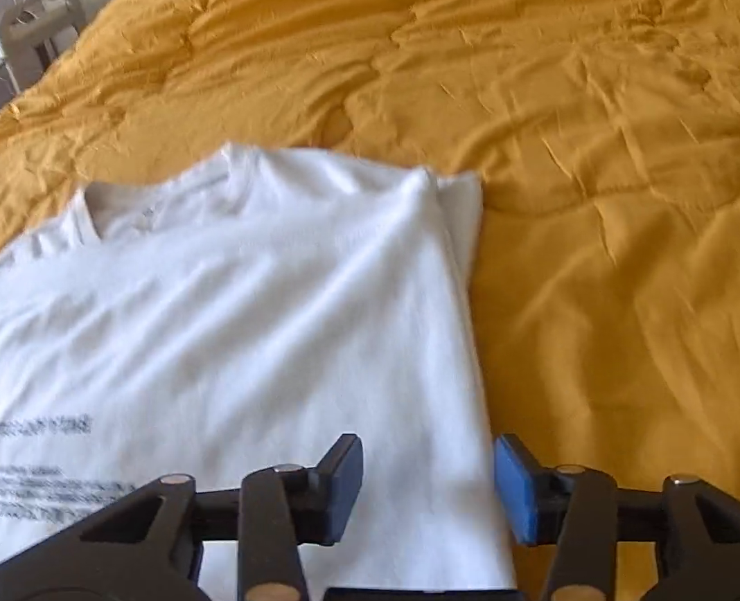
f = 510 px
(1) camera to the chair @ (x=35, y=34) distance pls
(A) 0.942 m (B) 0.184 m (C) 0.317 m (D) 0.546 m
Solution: (A) 0.942 m
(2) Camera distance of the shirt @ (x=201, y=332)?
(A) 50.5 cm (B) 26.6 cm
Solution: (B) 26.6 cm
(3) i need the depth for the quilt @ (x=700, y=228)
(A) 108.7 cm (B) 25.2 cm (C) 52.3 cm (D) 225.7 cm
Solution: (B) 25.2 cm
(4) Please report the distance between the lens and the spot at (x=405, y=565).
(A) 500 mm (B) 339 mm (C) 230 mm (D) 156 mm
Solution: (D) 156 mm
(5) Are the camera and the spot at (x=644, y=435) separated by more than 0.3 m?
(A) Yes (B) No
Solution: (B) No
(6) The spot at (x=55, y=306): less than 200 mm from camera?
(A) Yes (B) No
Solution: (B) No
